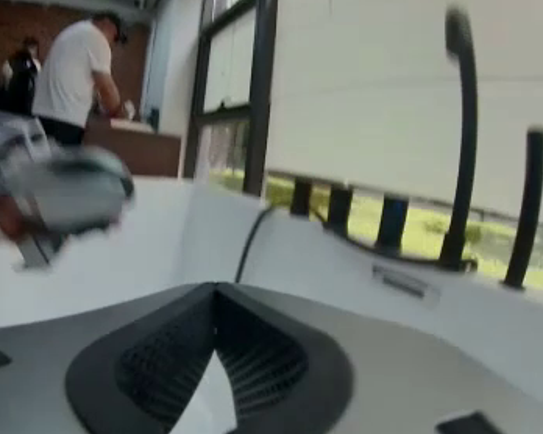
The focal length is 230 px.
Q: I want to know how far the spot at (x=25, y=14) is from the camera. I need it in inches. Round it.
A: Close to 53 in.
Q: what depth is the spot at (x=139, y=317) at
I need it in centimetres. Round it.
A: Maybe 7 cm.
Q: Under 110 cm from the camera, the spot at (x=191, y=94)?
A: no
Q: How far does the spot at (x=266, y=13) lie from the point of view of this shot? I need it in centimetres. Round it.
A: 118 cm.
